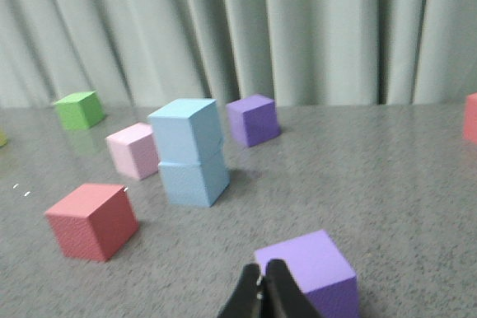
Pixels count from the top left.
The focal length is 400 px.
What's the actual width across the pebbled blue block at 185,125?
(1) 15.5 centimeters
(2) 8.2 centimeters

2

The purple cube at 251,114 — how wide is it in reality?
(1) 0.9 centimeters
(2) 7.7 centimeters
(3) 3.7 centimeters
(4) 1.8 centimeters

2

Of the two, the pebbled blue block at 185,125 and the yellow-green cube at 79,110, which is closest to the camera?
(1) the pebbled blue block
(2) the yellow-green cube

1

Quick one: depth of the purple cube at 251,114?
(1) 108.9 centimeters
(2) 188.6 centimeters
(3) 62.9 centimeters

3

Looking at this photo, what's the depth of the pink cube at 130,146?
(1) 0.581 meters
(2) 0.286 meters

1

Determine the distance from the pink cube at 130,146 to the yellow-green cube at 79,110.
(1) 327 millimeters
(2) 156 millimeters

1

